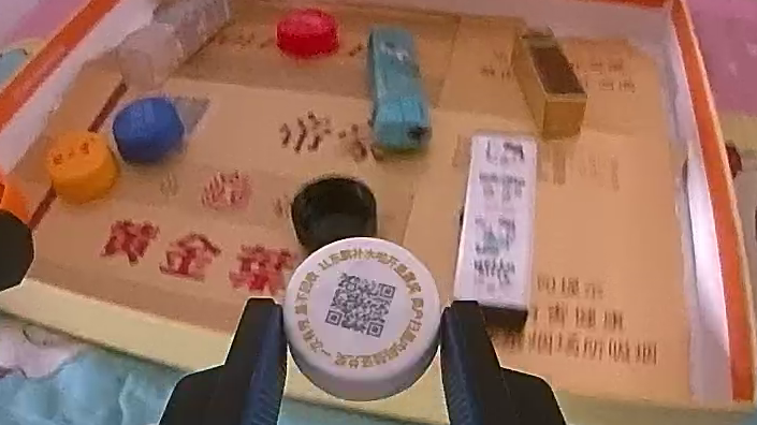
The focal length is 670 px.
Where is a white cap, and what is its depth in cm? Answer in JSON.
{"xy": [359, 305], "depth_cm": 12.0}
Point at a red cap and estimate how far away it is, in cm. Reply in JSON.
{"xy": [305, 29], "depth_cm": 32.3}
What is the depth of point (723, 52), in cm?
32.3
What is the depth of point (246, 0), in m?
0.372
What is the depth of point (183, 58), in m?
0.321
